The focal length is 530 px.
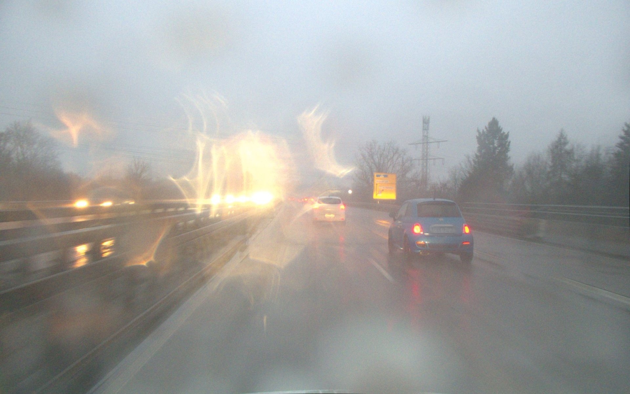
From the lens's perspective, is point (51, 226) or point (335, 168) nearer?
point (51, 226)

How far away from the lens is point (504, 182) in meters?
11.7

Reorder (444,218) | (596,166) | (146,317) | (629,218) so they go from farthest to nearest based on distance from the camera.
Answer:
(596,166), (629,218), (444,218), (146,317)

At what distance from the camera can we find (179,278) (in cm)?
907

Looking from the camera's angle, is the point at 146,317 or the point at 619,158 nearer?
the point at 146,317

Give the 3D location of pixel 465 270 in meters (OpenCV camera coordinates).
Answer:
(3.19, 1.61, 11.67)

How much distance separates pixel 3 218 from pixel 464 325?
29.3ft

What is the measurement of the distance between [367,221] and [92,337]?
218 feet

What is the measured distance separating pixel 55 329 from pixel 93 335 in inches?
18.5

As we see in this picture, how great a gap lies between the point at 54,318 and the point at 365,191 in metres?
66.0

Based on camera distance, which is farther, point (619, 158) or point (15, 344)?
point (619, 158)

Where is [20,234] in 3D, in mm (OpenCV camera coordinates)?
(-4589, 590, 8121)

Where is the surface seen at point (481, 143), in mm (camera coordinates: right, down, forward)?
(3562, -1063, 11724)

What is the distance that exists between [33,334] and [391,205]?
6682 cm

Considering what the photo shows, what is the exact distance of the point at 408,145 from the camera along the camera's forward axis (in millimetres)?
70393

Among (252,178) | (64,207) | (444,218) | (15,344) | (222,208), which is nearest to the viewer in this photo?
(15,344)

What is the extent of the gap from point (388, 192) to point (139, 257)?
64.1 m

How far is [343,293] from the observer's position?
27.5 ft

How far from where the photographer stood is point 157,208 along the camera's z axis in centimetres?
1475

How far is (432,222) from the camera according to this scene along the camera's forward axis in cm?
1174

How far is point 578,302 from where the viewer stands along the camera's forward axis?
782cm

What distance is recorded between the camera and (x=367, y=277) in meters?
70.5

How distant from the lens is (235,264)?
11743 mm
